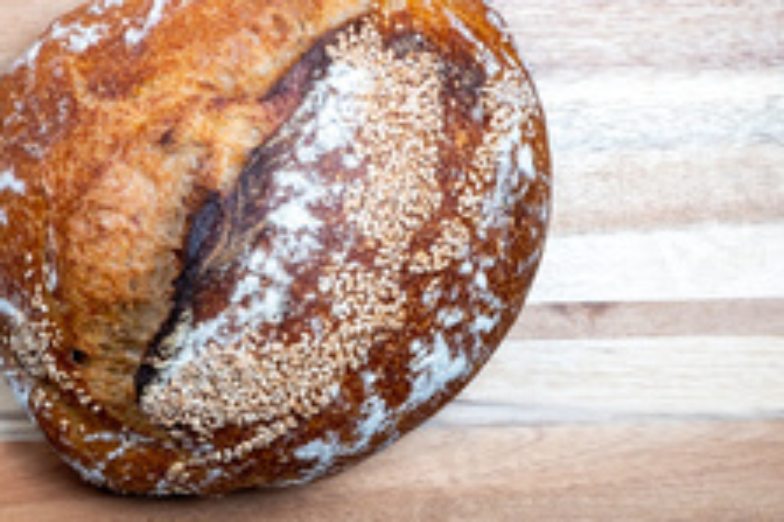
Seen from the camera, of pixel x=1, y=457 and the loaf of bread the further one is pixel x=1, y=457.
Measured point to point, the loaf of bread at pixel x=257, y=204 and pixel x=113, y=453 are 10 centimeters apart.
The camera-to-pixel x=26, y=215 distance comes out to 44 centimeters.
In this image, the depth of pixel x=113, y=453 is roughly 46 centimeters.
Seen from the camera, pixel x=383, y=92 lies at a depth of 42 centimeters.
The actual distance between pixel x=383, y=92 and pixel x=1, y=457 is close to 19 centimeters.
